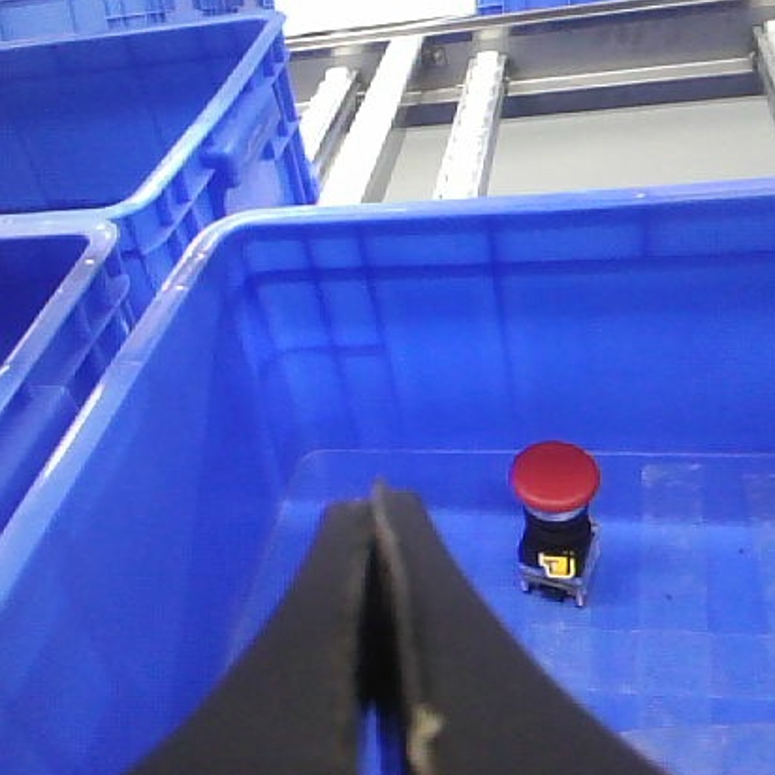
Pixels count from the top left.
To move the red button at pixel column 555, row 474 toward the middle of the image, do I slide it left or right?
left
Want the red button at pixel column 555, row 474 closer to the image centre? Push it from which side, right or left?
right
